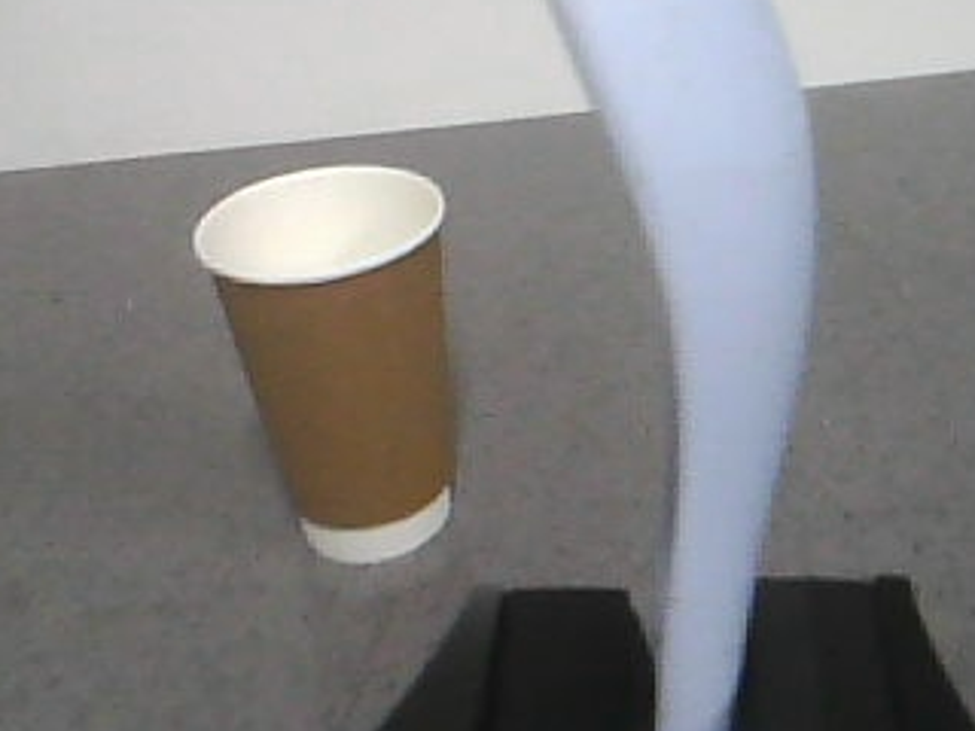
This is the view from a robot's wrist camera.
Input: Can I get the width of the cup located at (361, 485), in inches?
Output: 2.8 inches
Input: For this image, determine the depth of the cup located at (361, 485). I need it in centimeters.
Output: 56.4 centimeters
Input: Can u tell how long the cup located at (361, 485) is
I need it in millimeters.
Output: 152 millimeters
